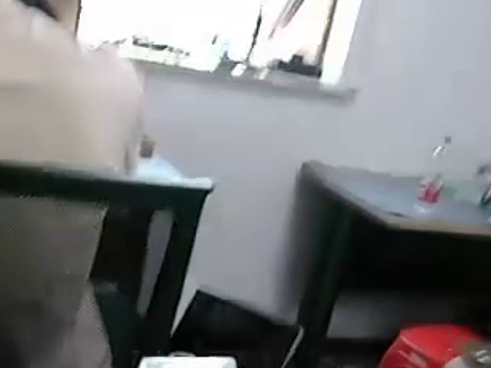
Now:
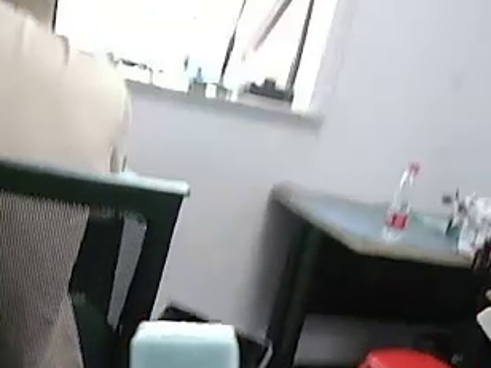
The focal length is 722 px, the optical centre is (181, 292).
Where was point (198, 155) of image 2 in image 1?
[227, 135]
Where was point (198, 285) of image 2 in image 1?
[228, 266]
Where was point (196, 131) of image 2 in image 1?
[224, 111]
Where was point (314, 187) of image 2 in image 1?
[345, 163]
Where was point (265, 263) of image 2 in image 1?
[296, 242]
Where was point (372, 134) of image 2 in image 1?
[404, 107]
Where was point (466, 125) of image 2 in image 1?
out of view
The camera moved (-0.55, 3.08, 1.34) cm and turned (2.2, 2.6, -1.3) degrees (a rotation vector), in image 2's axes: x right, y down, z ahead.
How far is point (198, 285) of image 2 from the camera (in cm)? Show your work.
Same point in image 1: (228, 266)
Lens distortion: small
Corrected for the turn = (228, 266) rotated by (-2.2, -2.6, 1.3) degrees = (195, 294)
Parallax in y = 294 - 285 = 9 px, too small to triangulate
Estimated depth ≈ 264.8 cm
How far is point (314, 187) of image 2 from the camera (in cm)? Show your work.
Same point in image 1: (345, 163)
Lens distortion: small
Corrected for the turn = (345, 163) rotated by (-2.2, -2.6, 1.3) degrees = (313, 196)
Parallax in y = 196 - 187 = 9 px, too small to triangulate
Estimated depth ≈ 268.0 cm
